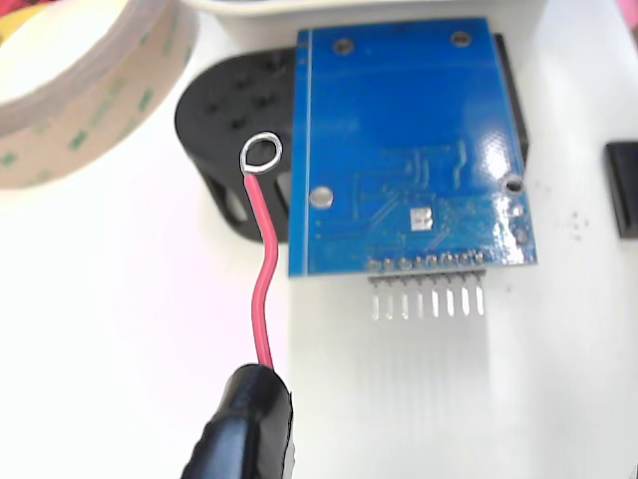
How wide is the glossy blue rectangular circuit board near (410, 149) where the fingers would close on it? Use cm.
Roughly 8.7 cm.
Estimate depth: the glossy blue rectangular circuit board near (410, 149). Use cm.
Maybe 25.8 cm.
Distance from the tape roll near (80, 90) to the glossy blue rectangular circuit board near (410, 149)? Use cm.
I'd say 19.5 cm.
